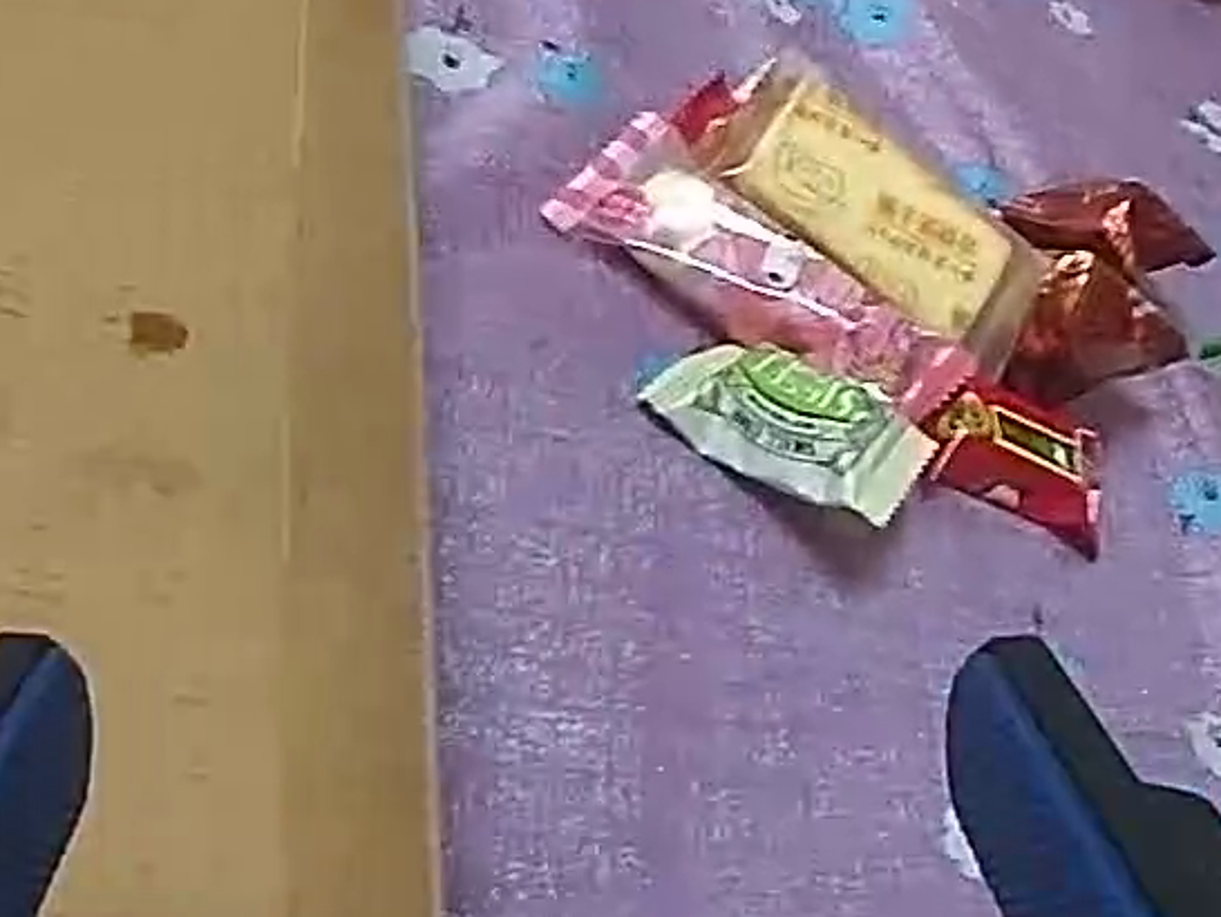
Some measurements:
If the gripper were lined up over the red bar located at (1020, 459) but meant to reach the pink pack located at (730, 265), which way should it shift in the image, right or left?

left

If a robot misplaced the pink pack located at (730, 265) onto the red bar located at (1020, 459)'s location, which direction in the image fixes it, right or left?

left

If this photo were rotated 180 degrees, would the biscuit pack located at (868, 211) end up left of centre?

yes

